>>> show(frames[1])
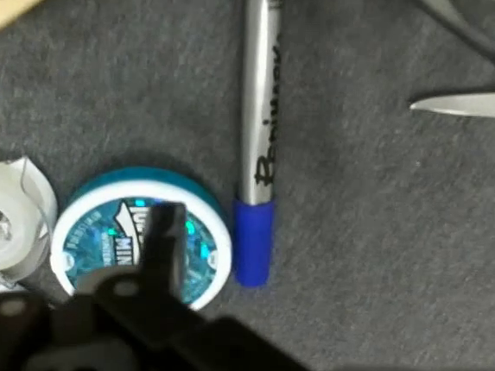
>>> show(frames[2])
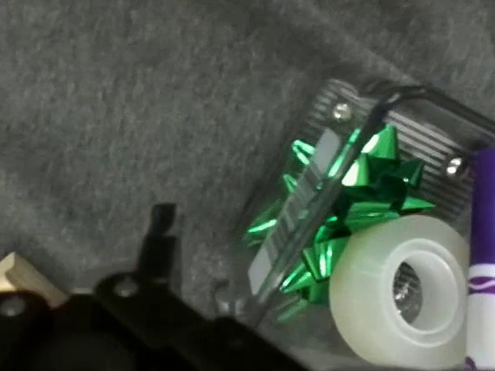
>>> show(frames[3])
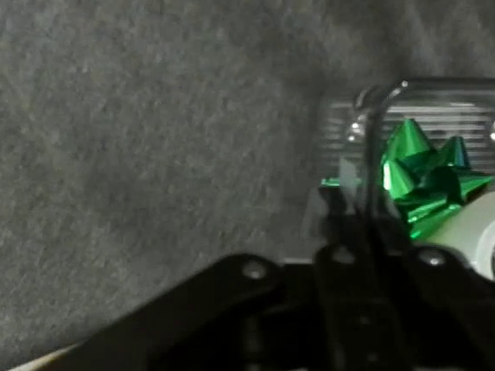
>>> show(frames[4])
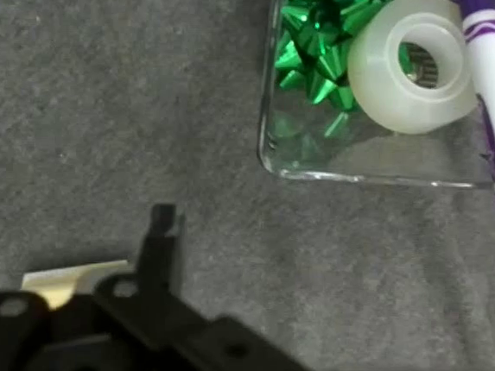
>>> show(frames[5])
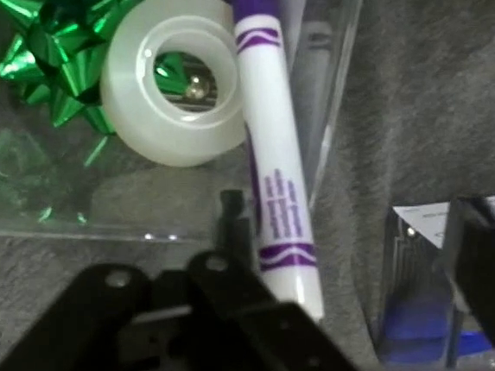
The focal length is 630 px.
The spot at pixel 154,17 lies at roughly 19.2 centimeters from the camera.
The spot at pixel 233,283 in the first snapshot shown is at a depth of 31.2 centimeters.
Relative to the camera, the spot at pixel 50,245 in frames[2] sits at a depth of 24.4 centimeters.
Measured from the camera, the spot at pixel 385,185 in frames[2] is 23.4 centimeters away.
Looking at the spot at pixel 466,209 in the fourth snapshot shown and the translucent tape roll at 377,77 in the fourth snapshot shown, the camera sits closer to the translucent tape roll at 377,77 in the fourth snapshot shown.
